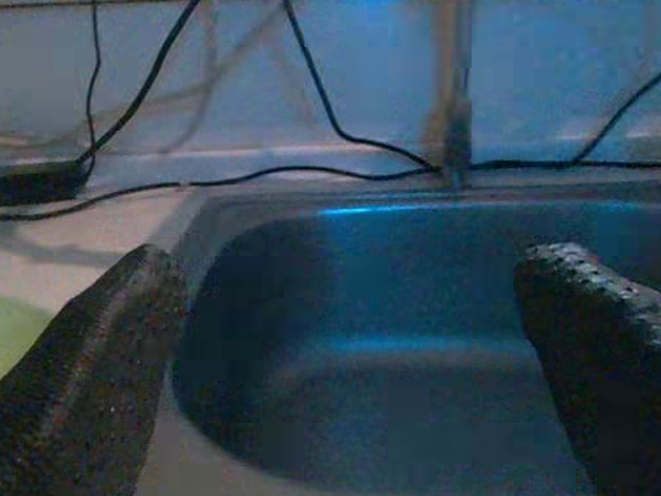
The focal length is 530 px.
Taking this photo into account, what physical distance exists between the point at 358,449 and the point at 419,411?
0.07 meters

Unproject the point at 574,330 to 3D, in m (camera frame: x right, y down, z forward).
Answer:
(0.038, 0.013, 0.084)

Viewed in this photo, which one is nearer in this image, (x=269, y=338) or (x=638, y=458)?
(x=638, y=458)

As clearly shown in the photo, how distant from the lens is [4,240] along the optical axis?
0.44 m

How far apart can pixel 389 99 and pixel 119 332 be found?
514 millimetres

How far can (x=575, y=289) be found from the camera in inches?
3.31

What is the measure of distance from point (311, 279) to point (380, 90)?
21.0cm

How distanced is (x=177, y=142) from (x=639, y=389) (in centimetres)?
55.9

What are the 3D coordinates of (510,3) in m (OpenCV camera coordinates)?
(0.178, -0.244, 0.524)

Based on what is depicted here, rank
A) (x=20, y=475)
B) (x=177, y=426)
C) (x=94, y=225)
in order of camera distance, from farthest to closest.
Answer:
(x=94, y=225), (x=177, y=426), (x=20, y=475)

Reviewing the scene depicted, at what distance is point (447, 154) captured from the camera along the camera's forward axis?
517 millimetres

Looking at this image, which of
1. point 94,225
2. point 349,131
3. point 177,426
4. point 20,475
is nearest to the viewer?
point 20,475

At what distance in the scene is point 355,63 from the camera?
1.751ft

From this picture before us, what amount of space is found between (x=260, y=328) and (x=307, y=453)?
4.51 inches

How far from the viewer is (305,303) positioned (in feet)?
1.69

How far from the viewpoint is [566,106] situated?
57.1 cm

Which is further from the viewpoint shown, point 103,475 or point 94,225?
point 94,225

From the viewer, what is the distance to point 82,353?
0.07 m

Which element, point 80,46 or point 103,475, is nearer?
point 103,475

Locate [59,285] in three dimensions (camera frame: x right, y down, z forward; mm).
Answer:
(-192, 26, 364)

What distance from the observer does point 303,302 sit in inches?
20.28

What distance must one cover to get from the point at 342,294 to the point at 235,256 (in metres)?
0.13

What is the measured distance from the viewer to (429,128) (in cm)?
56.5
